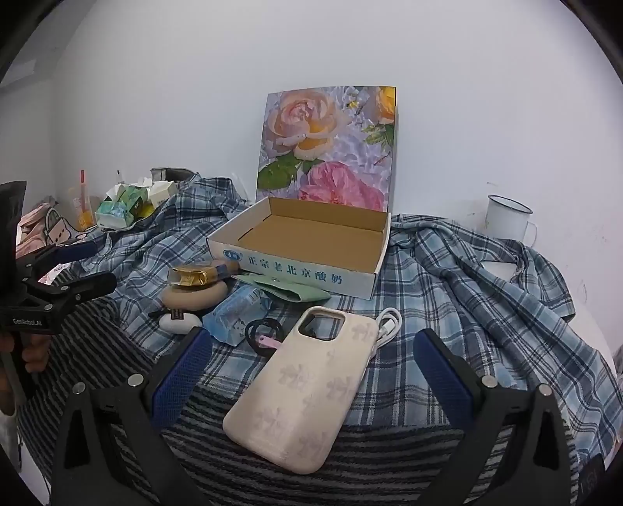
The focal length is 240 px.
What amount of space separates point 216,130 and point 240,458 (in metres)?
0.729

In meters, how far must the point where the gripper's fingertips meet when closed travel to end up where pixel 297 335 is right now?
0.072

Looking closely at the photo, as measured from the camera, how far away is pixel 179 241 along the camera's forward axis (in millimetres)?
392

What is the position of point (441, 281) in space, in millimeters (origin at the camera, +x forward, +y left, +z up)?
(283, -174, -28)

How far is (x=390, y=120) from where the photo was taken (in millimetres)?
391

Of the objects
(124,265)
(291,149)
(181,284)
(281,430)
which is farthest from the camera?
(291,149)

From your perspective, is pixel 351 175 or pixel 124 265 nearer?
pixel 124 265

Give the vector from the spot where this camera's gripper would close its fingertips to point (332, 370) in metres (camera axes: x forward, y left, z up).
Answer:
(0.032, -0.015, -0.045)

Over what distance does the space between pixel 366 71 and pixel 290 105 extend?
7.61 inches

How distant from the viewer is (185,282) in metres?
0.244

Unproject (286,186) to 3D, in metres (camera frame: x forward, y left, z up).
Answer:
(0.503, 0.051, 0.161)

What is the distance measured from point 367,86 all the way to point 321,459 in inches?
22.15

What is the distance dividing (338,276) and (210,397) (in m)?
0.184

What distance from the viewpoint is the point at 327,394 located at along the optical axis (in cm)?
14.4

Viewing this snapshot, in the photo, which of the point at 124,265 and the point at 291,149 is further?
the point at 291,149

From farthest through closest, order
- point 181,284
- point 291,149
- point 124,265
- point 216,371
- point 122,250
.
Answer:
point 291,149
point 122,250
point 124,265
point 181,284
point 216,371

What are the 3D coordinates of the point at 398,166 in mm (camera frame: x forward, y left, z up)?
(492, -201, 213)

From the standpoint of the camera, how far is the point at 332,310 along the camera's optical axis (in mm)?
223

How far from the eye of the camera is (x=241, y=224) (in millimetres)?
395

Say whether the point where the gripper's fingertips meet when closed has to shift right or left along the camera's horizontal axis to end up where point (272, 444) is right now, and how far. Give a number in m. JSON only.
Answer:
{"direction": "left", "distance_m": 0.024}

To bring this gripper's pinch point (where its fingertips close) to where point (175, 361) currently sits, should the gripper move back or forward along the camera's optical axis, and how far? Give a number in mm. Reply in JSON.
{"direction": "back", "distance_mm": 57}

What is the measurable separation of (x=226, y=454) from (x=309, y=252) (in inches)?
11.42

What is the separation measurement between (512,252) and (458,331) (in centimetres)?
26.9

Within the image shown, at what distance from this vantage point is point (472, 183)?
44.2cm

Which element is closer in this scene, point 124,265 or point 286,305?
point 286,305

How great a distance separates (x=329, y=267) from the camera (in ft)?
0.876

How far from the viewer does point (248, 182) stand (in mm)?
637
